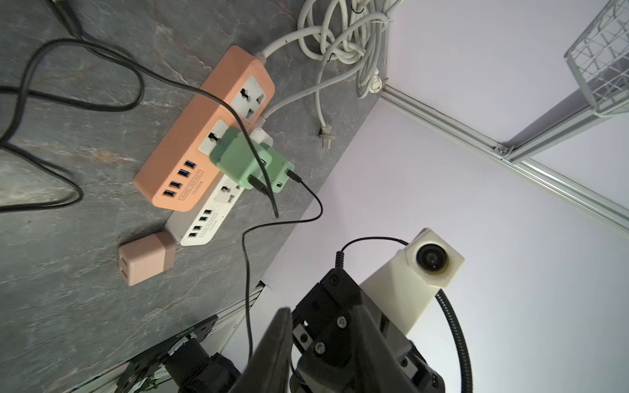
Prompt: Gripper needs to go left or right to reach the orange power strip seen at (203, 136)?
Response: It's left for the orange power strip seen at (203, 136).

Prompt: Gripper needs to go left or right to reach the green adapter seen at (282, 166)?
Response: It's left for the green adapter seen at (282, 166).

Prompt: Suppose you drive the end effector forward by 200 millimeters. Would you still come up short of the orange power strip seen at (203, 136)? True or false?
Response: False.

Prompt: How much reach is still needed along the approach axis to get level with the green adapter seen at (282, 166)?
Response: About 18.4 centimeters, forward only.

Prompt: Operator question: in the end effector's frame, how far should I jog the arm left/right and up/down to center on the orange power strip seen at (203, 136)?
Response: The sideways and vertical offset from the gripper's axis to the orange power strip seen at (203, 136) is 10.4 centimeters left and 4.1 centimeters up.

